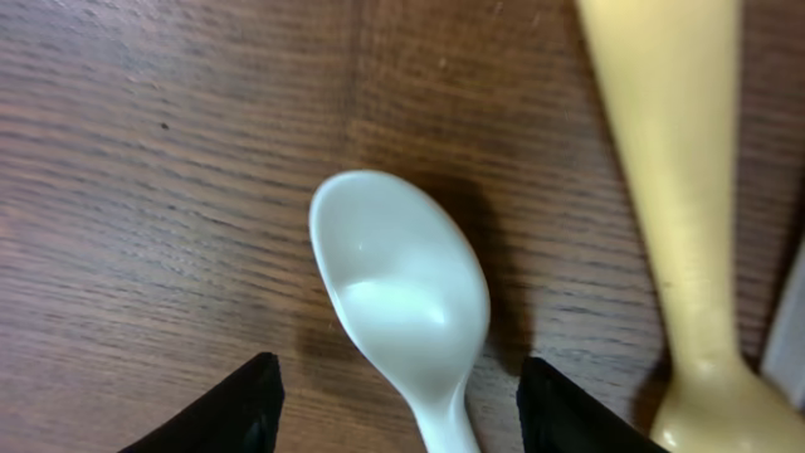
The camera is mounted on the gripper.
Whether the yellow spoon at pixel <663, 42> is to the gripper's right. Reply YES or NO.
YES
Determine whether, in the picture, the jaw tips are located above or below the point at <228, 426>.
above
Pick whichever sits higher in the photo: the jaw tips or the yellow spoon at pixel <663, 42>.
the yellow spoon at pixel <663, 42>
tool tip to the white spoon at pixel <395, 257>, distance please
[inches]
1.2 inches
